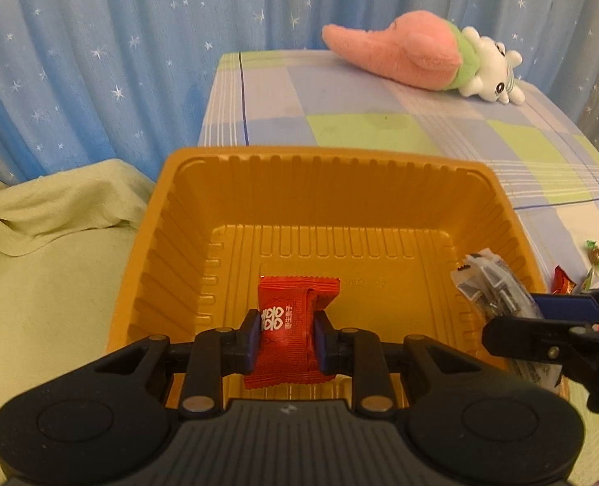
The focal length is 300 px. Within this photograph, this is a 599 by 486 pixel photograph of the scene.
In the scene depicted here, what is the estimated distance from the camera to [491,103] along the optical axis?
43.1 centimetres

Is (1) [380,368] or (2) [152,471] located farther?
(1) [380,368]

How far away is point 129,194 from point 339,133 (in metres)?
0.491

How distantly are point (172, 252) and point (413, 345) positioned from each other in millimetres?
160

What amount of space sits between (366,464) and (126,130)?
784 millimetres

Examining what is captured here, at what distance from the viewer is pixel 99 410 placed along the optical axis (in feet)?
0.157

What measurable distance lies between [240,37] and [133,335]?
1.932ft

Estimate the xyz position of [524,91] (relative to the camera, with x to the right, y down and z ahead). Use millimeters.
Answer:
(537, -356, 505)

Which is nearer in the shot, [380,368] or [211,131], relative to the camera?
[380,368]

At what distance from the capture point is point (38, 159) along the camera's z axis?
59.2cm

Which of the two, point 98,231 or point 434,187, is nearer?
point 434,187

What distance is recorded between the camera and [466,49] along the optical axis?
34.1 cm

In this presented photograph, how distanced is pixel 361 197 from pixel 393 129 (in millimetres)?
165

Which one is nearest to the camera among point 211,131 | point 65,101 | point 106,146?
point 211,131

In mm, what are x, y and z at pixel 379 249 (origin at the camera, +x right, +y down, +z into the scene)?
(67, 5, 248)

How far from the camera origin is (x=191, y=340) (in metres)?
0.195

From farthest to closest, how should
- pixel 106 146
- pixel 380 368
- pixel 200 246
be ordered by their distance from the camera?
pixel 106 146, pixel 200 246, pixel 380 368

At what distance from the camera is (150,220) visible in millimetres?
178

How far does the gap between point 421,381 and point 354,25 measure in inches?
28.30

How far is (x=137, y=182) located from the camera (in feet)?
1.998

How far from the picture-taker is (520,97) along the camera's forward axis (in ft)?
1.413

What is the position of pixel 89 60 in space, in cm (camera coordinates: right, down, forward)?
(-43.3, -38.3, 43.2)

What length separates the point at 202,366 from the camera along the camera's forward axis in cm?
7.7
